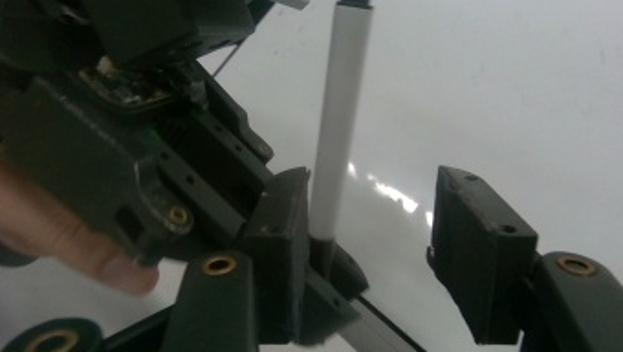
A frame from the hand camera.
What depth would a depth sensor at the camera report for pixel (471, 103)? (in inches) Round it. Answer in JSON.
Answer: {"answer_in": 9}
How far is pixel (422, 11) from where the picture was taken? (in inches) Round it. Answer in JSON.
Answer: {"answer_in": 11}
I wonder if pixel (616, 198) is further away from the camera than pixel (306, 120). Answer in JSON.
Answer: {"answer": false}
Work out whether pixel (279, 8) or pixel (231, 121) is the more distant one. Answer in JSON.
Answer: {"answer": "pixel (279, 8)"}
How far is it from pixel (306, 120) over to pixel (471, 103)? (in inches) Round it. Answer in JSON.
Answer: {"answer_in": 4}
